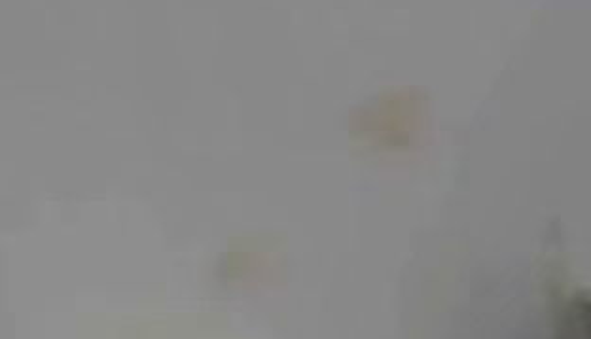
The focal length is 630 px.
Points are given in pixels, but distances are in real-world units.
> Let me check the distance from the point at (55, 44) to the point at (455, 173). No need to be exact. Tell me briefly.
approx 483 millimetres
> In this picture, how far from the camera is the point at (455, 173)? No need to be exact. Answer in a sentence.
Its depth is about 747 millimetres.
> Say the depth of the point at (340, 55). No need to be exact. Answer in a sentence.
It's roughly 734 millimetres from the lens.
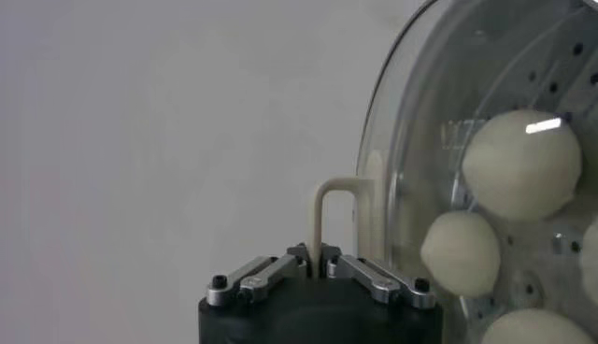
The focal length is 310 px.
> Let me check the distance from the point at (548, 314) to the point at (370, 64). No need to be exact. Tell me briefly.
approx 438 millimetres
> In this picture, how far from the camera is the point at (354, 16)? No need to be exact. Answer in a sentence.
Its depth is about 535 millimetres.
> Say the depth of the point at (548, 314). No need to be exact. Answer in a sentence.
It's roughly 190 millimetres from the lens.
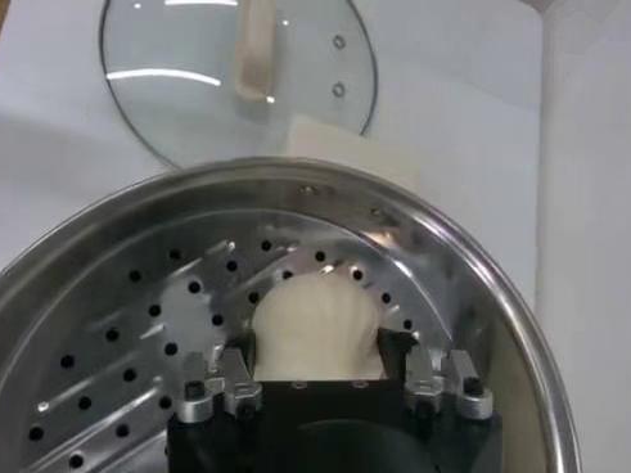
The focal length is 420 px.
> Let me check the distance from the point at (518, 117) to the baozi at pixel (316, 328). No need to be exact. Tell me briefly.
approx 445 millimetres
> In this picture, how far from the camera is the point at (34, 174)? No need to be exact. Answer in a sentence.
Its depth is about 362 millimetres.
> Say the depth of the baozi at pixel (316, 328). No need to be exact. Answer in a sentence.
It's roughly 224 millimetres from the lens.
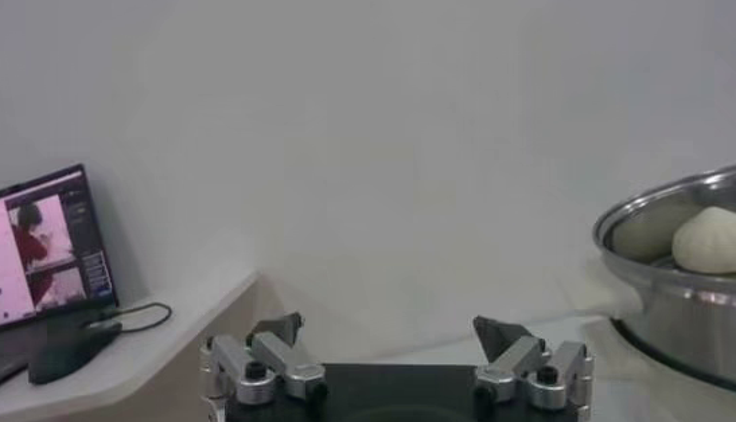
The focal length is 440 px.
> Let me check the distance from the point at (2, 85) to the steamer at pixel (693, 301). No need to be exact. Tell me briefly.
approx 1060 millimetres
> In this picture, how far from the camera is the steamer at pixel (693, 301)? No need to be exact. Answer in a sentence.
Its depth is about 271 millimetres.
> Say the depth of the baozi at pixel (721, 237). No need to be exact. Answer in a sentence.
It's roughly 389 millimetres from the lens.
